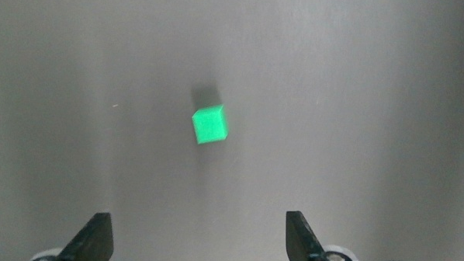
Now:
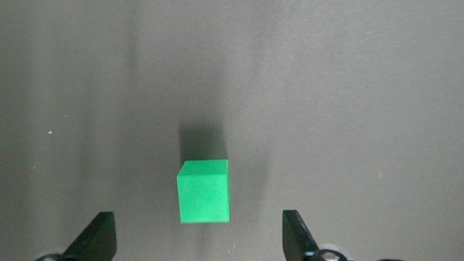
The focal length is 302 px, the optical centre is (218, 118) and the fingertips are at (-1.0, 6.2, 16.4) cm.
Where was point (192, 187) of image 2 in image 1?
[203, 122]
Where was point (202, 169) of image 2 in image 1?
[208, 111]
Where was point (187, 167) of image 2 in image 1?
[199, 112]
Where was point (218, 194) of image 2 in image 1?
[220, 124]
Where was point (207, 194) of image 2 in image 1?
[213, 125]
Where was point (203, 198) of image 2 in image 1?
[211, 128]
